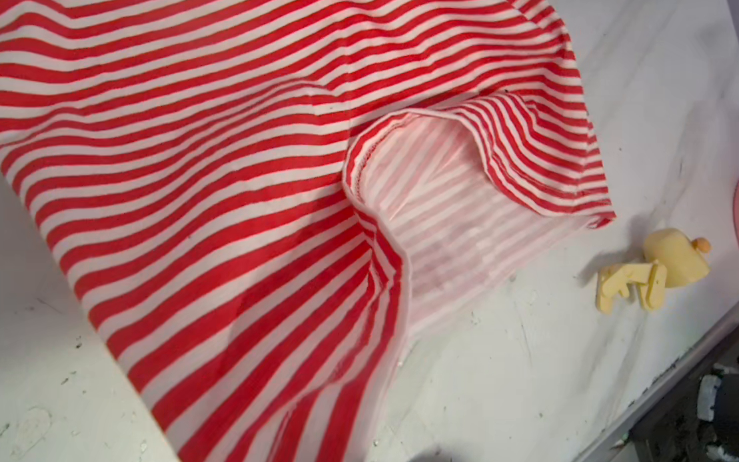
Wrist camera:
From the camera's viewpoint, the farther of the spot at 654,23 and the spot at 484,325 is the spot at 654,23.
